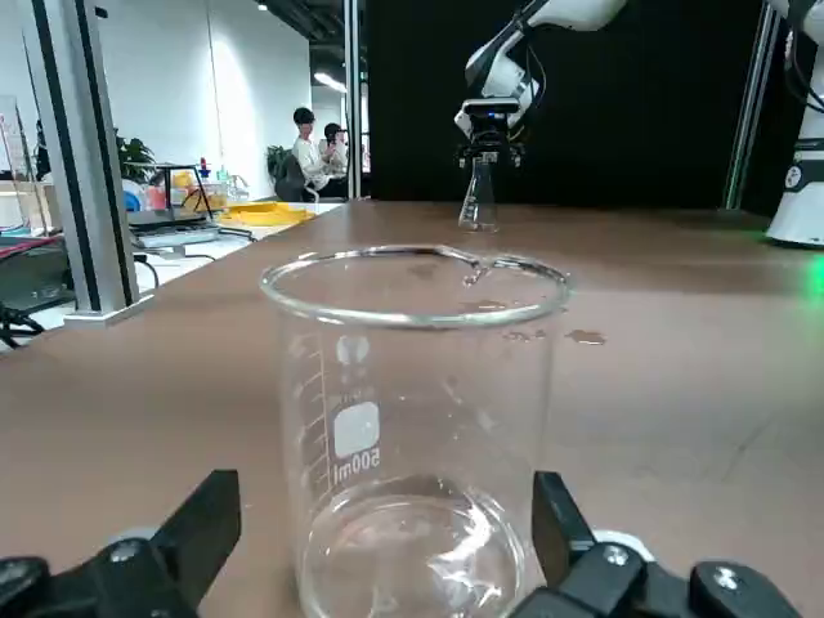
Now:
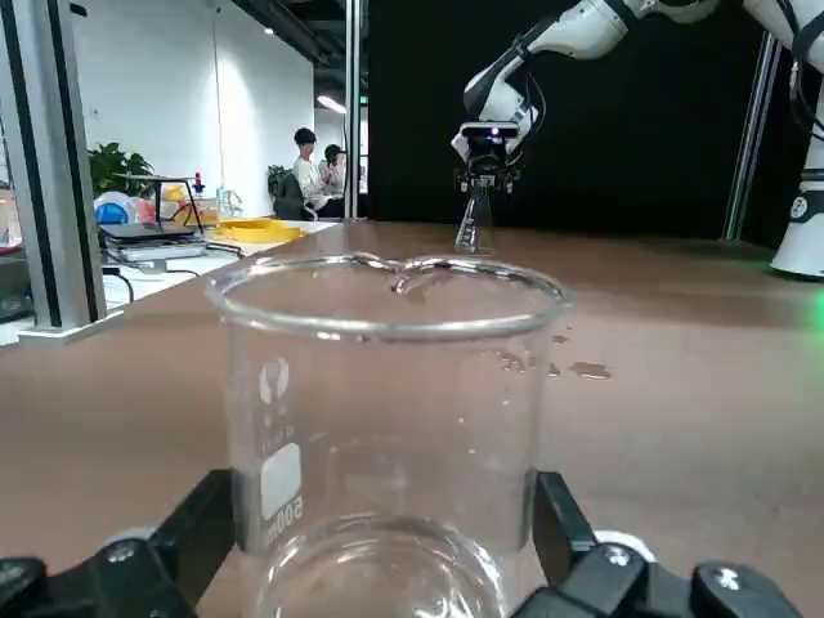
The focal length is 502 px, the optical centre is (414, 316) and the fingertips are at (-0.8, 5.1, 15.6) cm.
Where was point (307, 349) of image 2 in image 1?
[346, 337]
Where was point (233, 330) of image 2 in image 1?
[281, 321]
